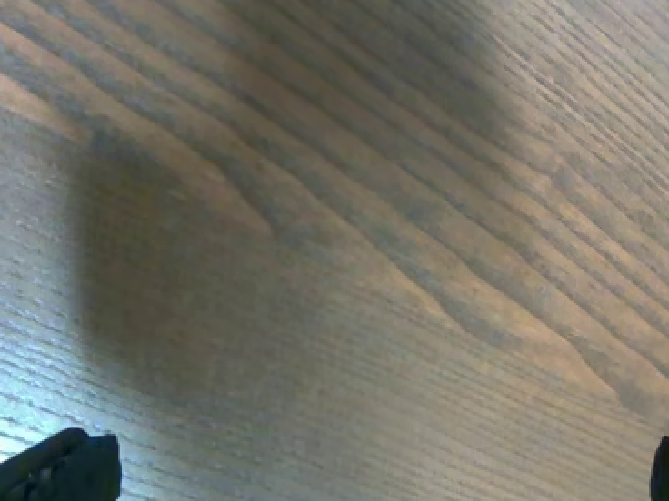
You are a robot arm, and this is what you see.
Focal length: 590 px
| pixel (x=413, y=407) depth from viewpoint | 0.210 m |
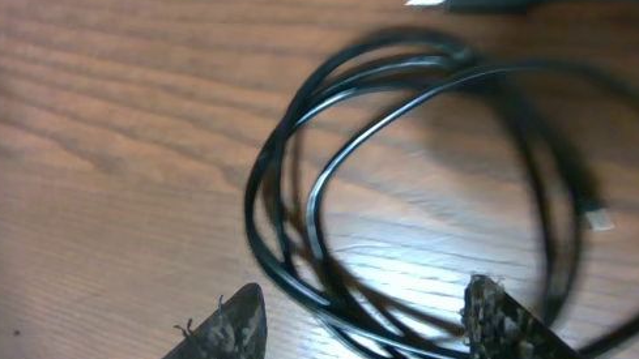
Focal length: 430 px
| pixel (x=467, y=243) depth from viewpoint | 0.154 m |
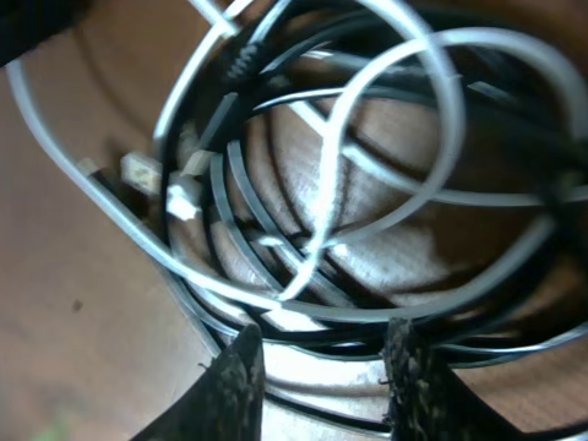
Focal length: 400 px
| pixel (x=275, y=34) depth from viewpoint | 0.107 m |
